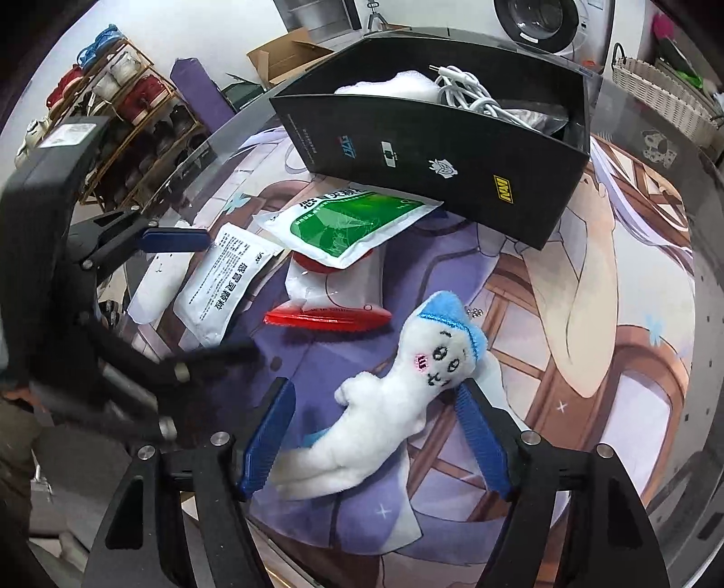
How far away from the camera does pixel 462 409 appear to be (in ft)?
0.350

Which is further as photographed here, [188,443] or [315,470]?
[188,443]

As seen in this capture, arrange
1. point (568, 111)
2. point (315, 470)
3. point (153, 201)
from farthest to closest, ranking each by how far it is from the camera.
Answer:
point (153, 201) > point (568, 111) > point (315, 470)

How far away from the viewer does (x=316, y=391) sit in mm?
137

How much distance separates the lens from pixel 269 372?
5.71 inches

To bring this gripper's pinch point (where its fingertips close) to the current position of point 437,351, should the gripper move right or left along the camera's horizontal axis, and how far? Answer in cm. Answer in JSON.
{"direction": "right", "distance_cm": 2.2}

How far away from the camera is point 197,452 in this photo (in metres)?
0.063

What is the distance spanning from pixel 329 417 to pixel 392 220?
0.101m

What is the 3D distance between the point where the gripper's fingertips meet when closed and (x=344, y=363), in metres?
0.022

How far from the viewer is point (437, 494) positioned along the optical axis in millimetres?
108

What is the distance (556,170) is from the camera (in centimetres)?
8.5

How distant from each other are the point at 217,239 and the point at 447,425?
0.201m

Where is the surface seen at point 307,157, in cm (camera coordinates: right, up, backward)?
(-4.9, 11.2, -17.2)

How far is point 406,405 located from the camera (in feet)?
0.332

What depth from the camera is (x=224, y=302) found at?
16.2cm

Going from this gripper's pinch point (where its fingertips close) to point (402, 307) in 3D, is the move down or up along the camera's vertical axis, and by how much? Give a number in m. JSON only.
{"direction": "up", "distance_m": 0.040}

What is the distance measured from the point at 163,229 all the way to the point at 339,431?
0.576 feet

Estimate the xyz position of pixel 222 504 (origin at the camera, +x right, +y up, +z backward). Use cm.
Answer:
(-3.7, -4.6, -4.8)

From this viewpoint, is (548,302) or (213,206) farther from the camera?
(213,206)

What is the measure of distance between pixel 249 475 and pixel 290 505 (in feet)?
0.261

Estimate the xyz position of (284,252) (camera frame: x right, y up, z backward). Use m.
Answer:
(-0.058, 0.039, -0.169)

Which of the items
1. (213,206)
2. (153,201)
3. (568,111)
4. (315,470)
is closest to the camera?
(315,470)

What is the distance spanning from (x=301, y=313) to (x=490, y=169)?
0.114m

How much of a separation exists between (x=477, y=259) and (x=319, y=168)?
5.03 inches

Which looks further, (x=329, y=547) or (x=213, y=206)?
(x=213, y=206)

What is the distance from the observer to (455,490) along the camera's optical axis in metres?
0.107

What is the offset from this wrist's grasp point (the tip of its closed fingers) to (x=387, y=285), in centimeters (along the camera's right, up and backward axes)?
(0.5, 5.1, -1.8)
